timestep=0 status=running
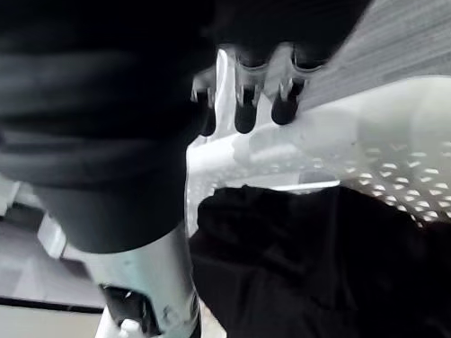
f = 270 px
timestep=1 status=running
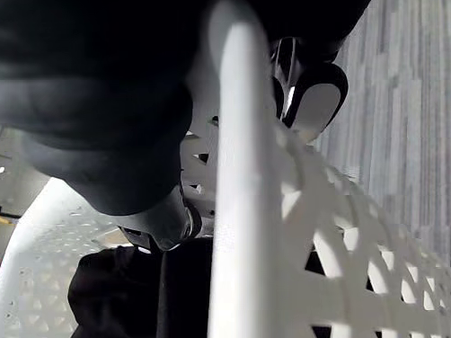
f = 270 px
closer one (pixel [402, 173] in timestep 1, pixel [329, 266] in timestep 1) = Pixel [329, 266] in timestep 1
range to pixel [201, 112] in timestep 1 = 3 inches
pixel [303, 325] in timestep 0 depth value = 7 inches
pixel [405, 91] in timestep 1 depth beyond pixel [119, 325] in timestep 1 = 25 inches
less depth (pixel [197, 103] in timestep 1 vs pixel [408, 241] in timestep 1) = Pixel [197, 103] in timestep 1
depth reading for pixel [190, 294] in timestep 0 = 3 inches
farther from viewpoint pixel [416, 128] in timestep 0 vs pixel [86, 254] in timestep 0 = Pixel [416, 128] in timestep 0
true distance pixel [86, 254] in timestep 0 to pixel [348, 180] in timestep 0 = 7 inches
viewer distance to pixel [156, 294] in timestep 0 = 3 inches
